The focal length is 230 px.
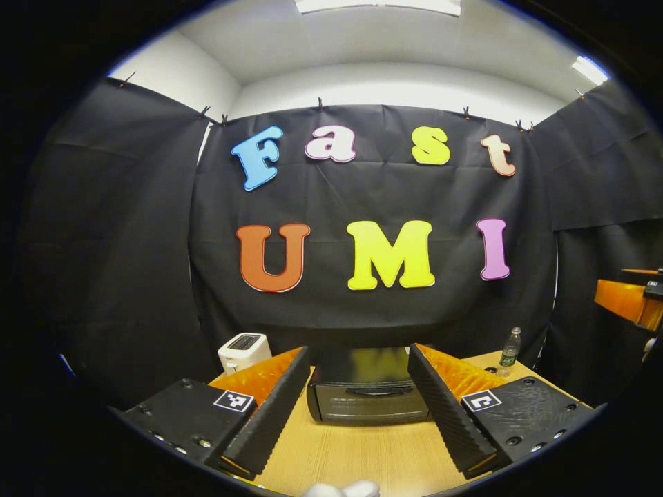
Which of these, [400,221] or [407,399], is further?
[400,221]

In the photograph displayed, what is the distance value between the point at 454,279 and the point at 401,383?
21.83 inches

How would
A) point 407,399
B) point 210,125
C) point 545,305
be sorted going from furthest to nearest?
point 210,125 → point 545,305 → point 407,399

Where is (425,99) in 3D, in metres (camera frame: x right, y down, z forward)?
(0.487, -0.976, 0.884)

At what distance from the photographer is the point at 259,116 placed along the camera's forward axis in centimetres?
95.0

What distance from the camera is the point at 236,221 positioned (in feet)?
2.903

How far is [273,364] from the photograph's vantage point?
0.113 meters

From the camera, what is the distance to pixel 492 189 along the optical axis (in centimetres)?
76.6

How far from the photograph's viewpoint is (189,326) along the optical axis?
29.69 inches

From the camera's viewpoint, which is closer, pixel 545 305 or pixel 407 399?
pixel 407 399

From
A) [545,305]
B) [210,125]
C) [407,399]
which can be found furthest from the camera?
[210,125]

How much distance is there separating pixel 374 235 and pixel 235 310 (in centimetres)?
66.9

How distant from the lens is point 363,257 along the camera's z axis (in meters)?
0.807

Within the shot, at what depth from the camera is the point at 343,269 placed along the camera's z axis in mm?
809

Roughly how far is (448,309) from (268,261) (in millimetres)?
737

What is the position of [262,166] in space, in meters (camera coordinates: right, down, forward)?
(-0.324, -0.423, 0.908)

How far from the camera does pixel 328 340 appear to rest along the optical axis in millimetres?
771

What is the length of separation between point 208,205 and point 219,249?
234 millimetres

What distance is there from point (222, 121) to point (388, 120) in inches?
36.65

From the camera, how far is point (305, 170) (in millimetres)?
885

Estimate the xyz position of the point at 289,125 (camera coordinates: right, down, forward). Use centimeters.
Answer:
(-23.6, -69.5, 92.9)

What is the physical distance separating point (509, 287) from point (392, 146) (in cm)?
88.7
